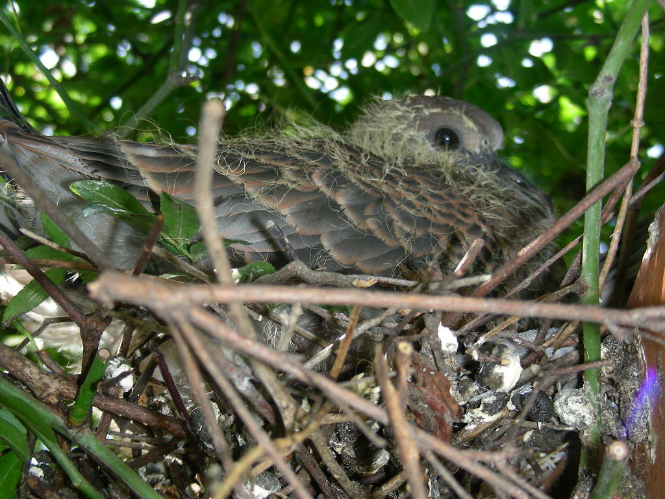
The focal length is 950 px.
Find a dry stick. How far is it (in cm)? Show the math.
Pixel: (218, 248)
Edges: (204, 104), (284, 426)
Size in pixels = sqrt((284 - 204)^2 + (426 - 104)^2) = 332 px
Real size: about 7.0 cm
Depth = focal length * real size / size in pixels = 950 * 7.0 / 332 = 20.0 cm
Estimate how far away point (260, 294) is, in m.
0.206
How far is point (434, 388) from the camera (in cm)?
30.6
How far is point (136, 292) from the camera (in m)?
0.199
